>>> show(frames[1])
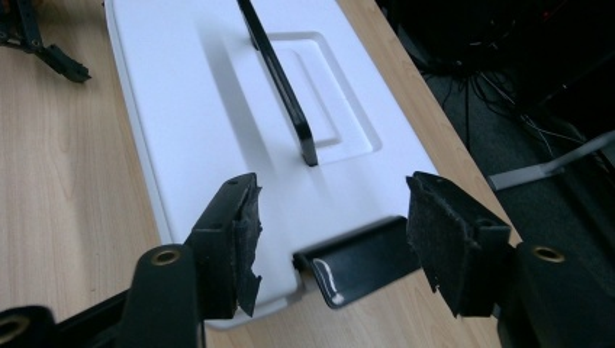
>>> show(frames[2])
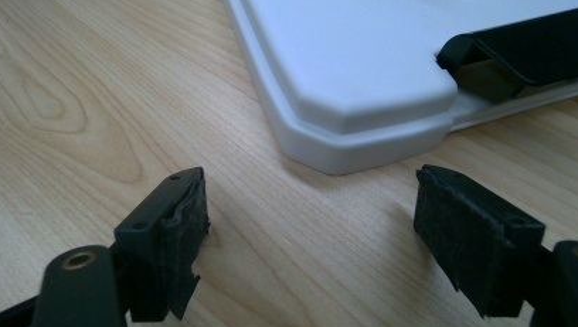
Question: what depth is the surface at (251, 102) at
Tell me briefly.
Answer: 0.135 m.

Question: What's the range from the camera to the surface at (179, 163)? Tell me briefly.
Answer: Looks like 0.120 m.

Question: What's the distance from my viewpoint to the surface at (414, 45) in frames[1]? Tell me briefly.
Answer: Somewhere near 1.648 m.

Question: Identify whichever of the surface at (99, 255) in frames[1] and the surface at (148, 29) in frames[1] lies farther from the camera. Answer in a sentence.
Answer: The surface at (99, 255) in frames[1], it's more distant.

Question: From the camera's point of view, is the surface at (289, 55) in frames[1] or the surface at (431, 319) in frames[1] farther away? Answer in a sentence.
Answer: The more distant is the surface at (431, 319) in frames[1].

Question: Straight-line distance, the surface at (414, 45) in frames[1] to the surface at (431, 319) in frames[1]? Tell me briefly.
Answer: approx 1.621 m

